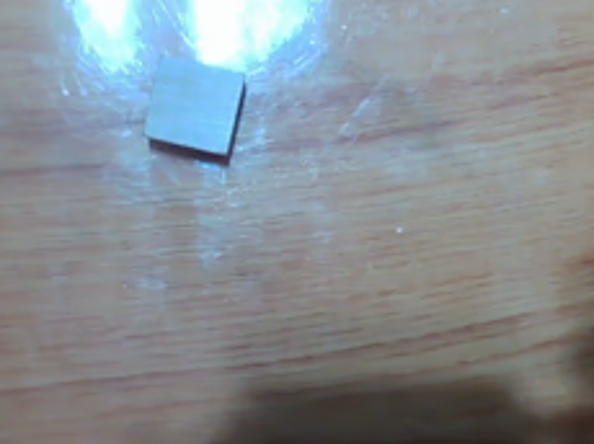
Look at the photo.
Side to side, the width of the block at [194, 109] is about 1.2 inches.
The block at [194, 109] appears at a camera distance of 15.7 inches.
